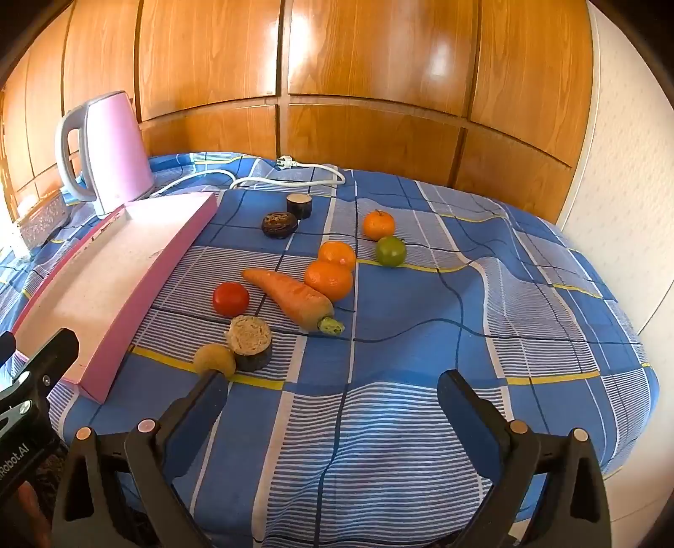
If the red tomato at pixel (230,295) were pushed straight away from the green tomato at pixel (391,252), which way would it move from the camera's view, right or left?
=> left
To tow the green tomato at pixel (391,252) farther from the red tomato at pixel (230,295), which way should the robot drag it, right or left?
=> right
